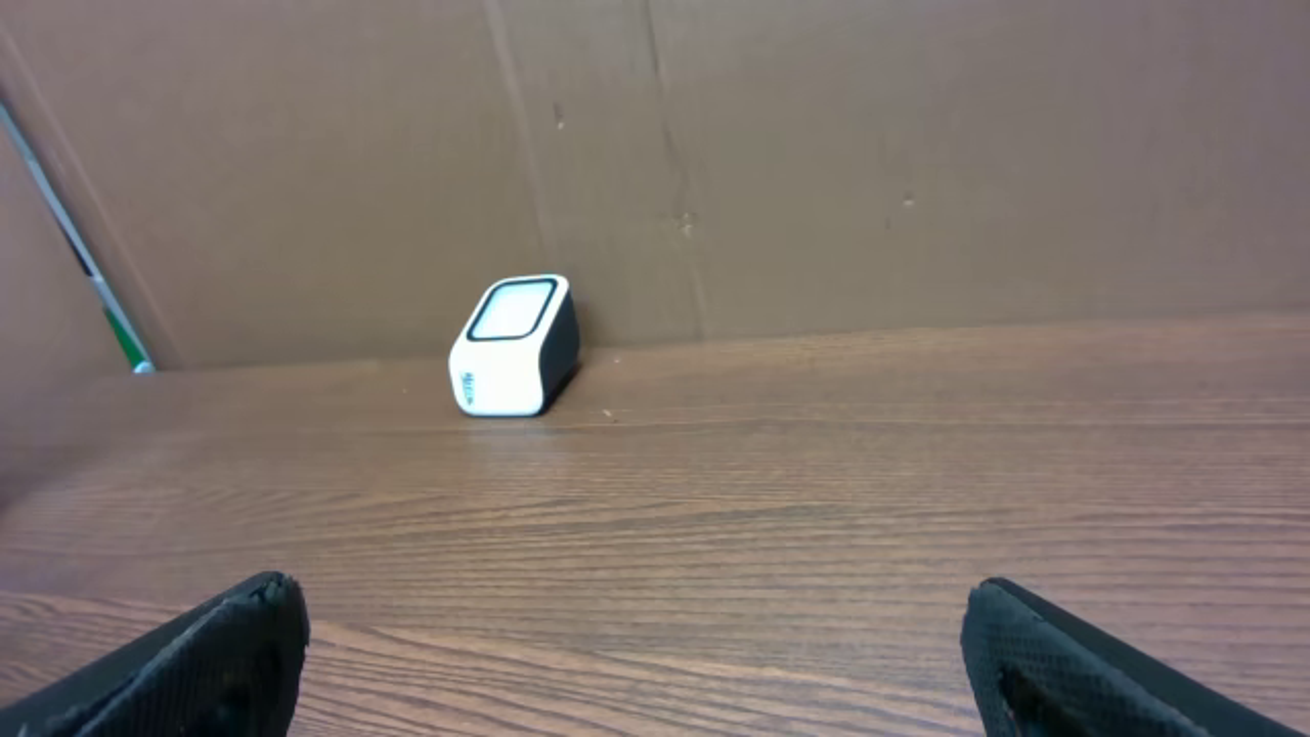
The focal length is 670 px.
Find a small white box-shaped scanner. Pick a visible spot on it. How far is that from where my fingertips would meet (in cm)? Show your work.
Where the fingertips would meet: at (647, 609), depth ≈ 9.5 cm
Small white box-shaped scanner: at (516, 349), depth ≈ 56.4 cm
Forward = object depth − fingertip depth = 56.4 − 9.5 = 46.9 cm
Right of the fingertips ≈ -11.2 cm
Down from the fingertips ≈ -4.9 cm
Total distance = √(forward² + right² + down²) = √(46.9² + (-11.2)² + (-4.9)²) = 48.5 cm
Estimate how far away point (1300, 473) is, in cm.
35.1
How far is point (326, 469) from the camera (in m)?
0.556
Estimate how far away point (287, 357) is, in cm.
87.3
